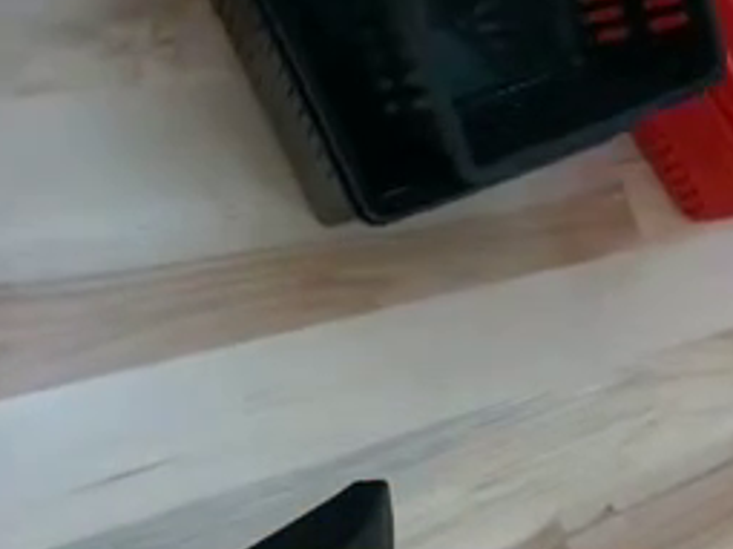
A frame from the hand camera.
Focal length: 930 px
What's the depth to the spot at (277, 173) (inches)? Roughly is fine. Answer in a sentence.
The spot at (277, 173) has a depth from the camera of 13 in.
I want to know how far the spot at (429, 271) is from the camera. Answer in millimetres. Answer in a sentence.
The depth of the spot at (429, 271) is 346 mm.
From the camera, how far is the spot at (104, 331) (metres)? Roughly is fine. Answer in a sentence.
The spot at (104, 331) has a depth from the camera of 0.30 m.
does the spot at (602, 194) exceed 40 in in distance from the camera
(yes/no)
no
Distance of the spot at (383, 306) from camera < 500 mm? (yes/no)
yes
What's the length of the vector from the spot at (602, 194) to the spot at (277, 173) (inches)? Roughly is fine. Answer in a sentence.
The vector from the spot at (602, 194) to the spot at (277, 173) has a length of 6 in.
